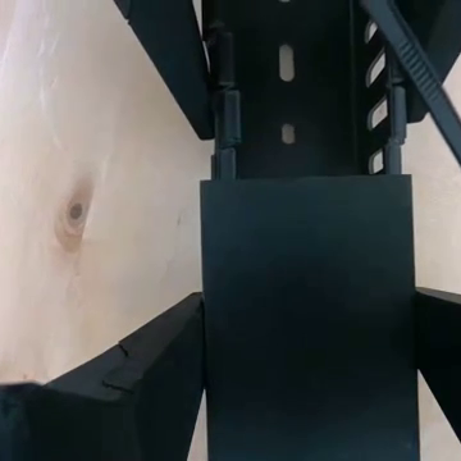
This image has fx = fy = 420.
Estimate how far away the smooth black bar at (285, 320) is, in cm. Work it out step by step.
Real size ~ 4.8 cm
Edges: (205, 322), (410, 317)
Apparent size = sqrt((410 - 205)**2 + (322 - 317)**2) = 205 px
Distance from the camera = focal length * real size / apparent size = 420 * 4.8 / 205 = 9.8 cm
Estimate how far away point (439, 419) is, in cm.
14.5
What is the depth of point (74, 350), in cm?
14.3
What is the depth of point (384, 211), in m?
0.097
